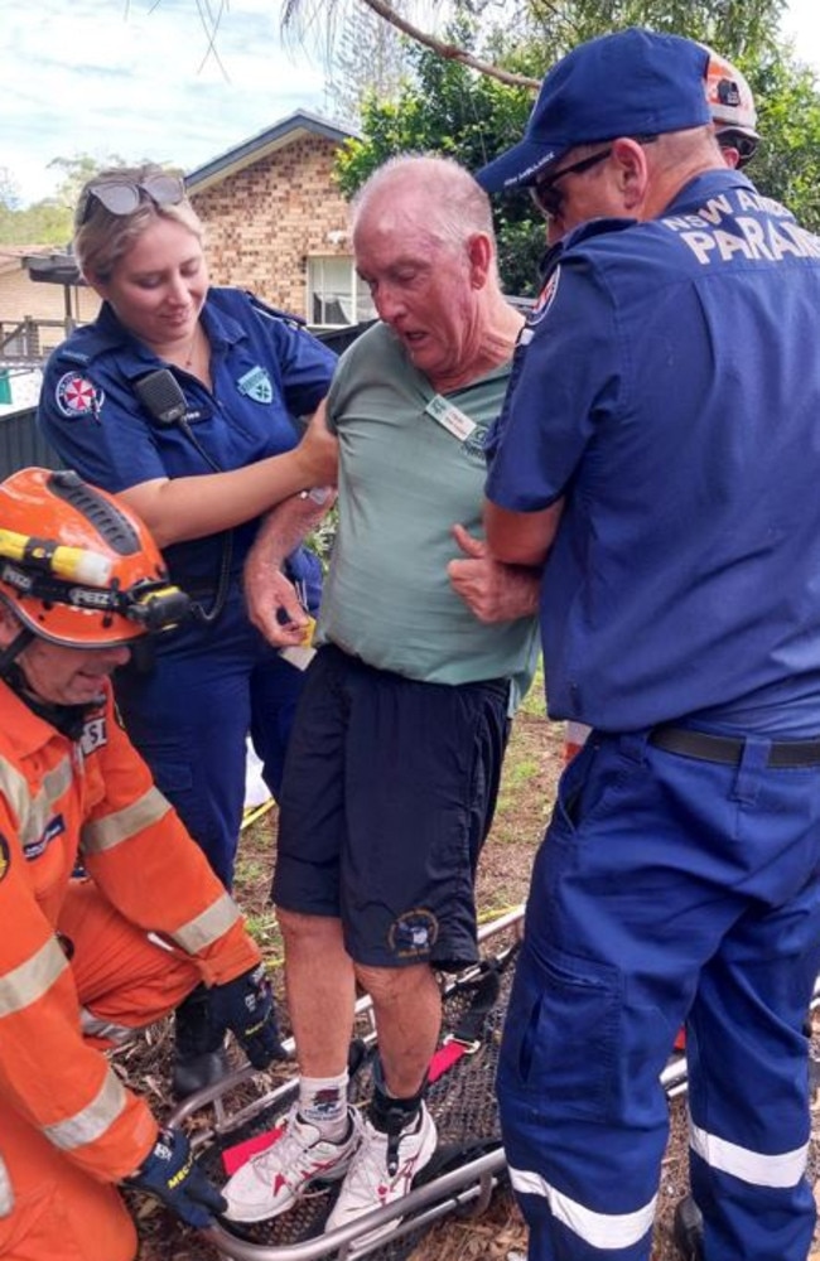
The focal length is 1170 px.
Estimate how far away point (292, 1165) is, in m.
2.64
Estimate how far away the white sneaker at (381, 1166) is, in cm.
259.8
